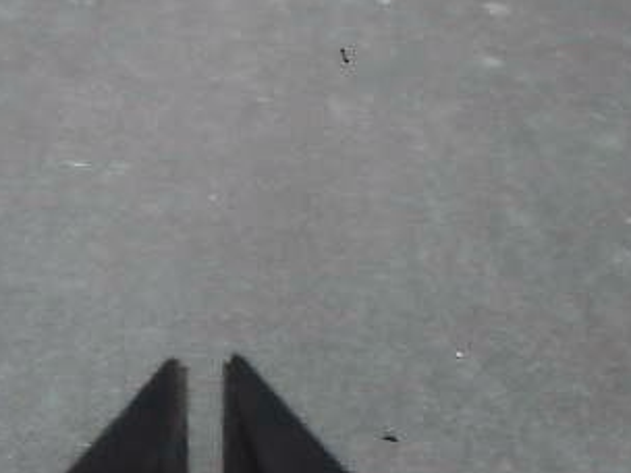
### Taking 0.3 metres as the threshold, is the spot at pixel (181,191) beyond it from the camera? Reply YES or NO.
YES

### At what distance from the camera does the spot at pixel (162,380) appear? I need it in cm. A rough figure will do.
About 11 centimetres

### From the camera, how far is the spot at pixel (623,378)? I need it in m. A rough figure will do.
About 0.32 metres

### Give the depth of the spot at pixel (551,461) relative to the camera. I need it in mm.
About 283 millimetres

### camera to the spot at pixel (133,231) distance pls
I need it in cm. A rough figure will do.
About 33 centimetres

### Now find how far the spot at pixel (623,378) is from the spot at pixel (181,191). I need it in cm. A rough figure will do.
About 17 centimetres

